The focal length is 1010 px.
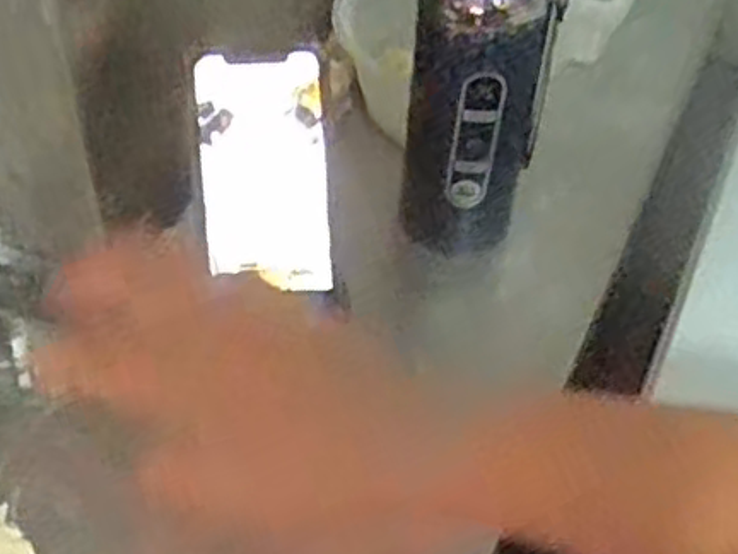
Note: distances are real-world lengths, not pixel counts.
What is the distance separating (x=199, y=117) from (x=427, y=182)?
0.17 meters

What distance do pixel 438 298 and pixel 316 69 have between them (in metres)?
0.17

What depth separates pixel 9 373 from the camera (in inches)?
22.65

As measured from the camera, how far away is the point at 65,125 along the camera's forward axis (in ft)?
1.74

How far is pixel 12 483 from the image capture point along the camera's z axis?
1.740 ft

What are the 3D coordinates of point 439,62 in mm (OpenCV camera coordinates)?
(39, -119, 563)

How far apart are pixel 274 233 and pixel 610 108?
1.182 feet

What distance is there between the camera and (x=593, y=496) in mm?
390

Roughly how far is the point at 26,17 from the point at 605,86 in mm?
470

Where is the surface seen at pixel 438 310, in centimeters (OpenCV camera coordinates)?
(4.3, 2.1, 62.7)

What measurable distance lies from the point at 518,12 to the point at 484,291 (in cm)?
18.1

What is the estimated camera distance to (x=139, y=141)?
0.59 m

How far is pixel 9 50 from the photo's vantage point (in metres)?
0.51

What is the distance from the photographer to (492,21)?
1.773ft

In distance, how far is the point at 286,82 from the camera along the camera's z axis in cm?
54.6

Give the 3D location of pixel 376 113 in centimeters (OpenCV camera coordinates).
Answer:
(0.6, -12.0, 74.8)

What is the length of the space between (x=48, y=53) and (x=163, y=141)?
121 millimetres

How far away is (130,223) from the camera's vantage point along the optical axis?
607mm
